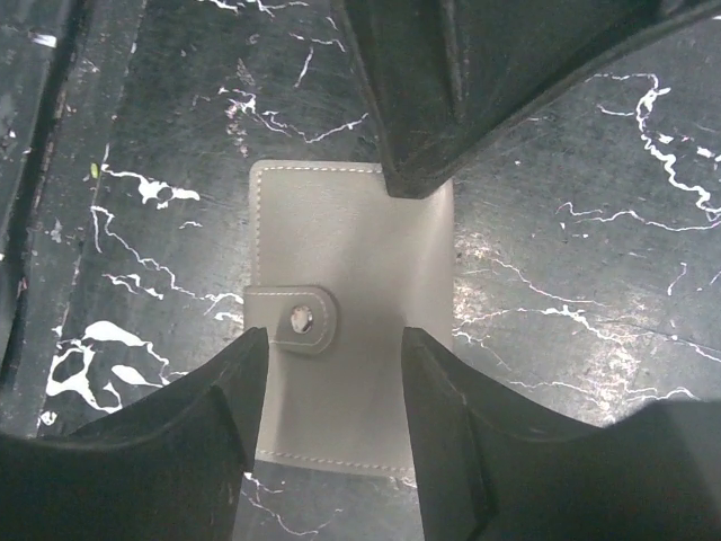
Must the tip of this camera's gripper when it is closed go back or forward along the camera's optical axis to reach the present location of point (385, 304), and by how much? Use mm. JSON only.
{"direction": "forward", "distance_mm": 19}

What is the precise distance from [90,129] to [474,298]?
0.576 ft

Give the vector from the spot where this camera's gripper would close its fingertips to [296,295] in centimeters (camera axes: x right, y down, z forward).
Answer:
(-0.8, -1.0, 2.4)

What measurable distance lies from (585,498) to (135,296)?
0.635 feet

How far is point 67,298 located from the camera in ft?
0.67

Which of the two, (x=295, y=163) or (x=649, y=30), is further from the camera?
(x=295, y=163)

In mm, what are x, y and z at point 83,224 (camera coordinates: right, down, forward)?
(-119, -20, 205)

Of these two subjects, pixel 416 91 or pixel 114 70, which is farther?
pixel 114 70

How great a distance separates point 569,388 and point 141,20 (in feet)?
0.74

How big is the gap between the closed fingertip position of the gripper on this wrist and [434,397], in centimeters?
5.8

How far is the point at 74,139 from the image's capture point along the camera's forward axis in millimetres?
204

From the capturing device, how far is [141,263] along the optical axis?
201 mm

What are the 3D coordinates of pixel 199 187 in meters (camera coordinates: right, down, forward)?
(-0.066, -0.034, 0.198)

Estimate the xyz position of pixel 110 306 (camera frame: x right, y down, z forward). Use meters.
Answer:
(-0.106, 0.015, 0.202)

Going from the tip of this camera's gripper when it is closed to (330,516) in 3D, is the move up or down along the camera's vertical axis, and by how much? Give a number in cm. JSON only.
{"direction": "down", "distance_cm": 8.2}

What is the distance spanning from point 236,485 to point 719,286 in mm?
185

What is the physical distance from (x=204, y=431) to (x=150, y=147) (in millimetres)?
155

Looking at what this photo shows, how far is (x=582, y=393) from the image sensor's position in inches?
7.51

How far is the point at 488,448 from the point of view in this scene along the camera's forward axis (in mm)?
65

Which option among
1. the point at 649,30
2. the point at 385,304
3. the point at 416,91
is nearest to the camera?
the point at 649,30

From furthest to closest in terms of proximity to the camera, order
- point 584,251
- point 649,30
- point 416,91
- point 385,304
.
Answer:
point 584,251, point 385,304, point 416,91, point 649,30

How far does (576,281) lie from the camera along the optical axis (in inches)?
7.47

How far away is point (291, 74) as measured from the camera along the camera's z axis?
0.19m

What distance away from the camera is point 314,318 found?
0.17m

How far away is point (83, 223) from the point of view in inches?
8.06

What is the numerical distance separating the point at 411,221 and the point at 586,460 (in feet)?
0.41
